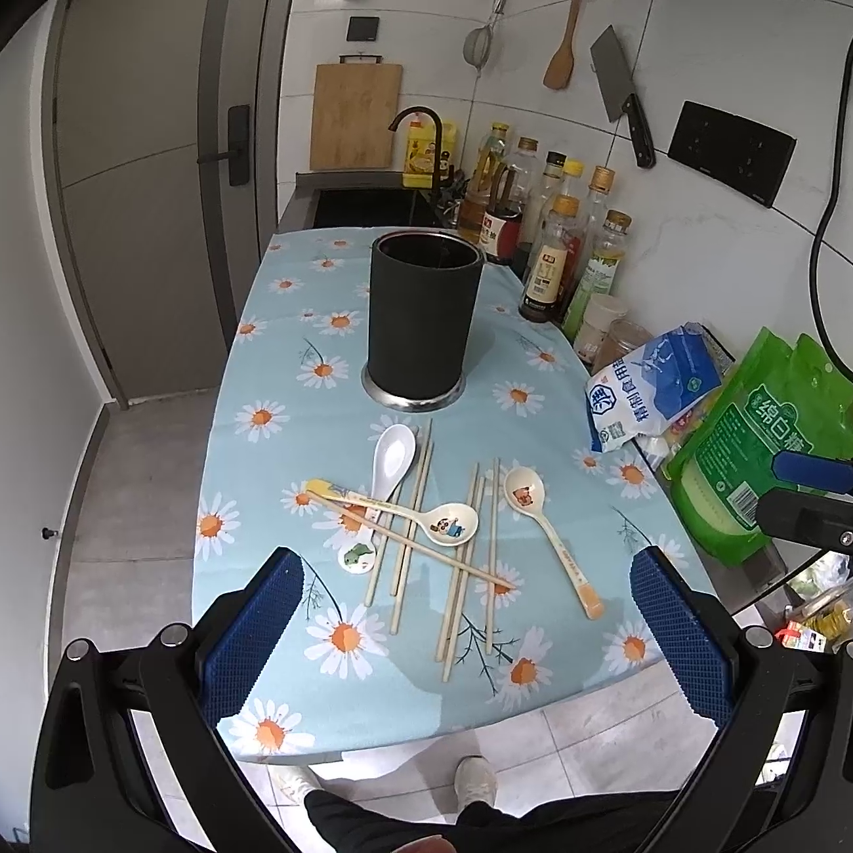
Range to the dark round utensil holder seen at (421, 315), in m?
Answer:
The dark round utensil holder seen at (421, 315) sits about 0.351 m away.
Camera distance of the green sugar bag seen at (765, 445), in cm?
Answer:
30.5 cm.
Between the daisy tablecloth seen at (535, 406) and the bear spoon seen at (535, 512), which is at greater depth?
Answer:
The daisy tablecloth sits farther back.
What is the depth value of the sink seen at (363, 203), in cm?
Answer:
It's about 105.8 cm away.
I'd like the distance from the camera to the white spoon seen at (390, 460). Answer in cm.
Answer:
36.5 cm, roughly.
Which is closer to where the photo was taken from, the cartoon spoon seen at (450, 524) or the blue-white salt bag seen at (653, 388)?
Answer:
It looks like the cartoon spoon is nearer.
